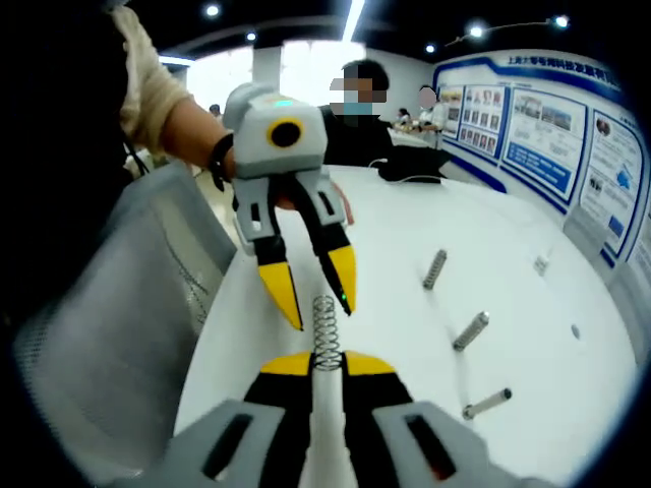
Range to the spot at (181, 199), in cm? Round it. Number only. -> 23
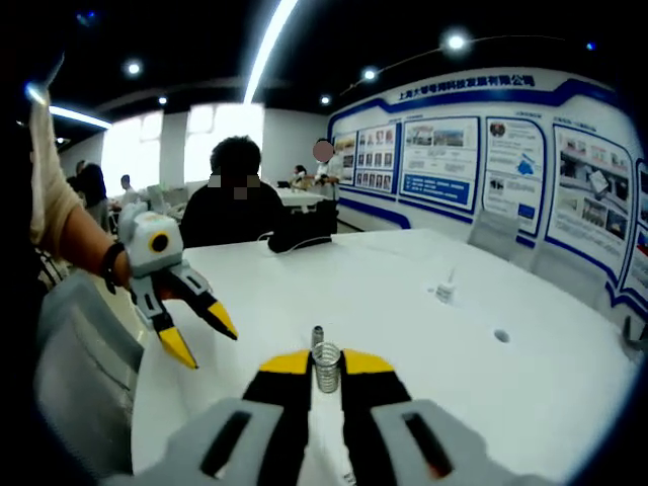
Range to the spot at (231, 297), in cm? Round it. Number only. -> 39
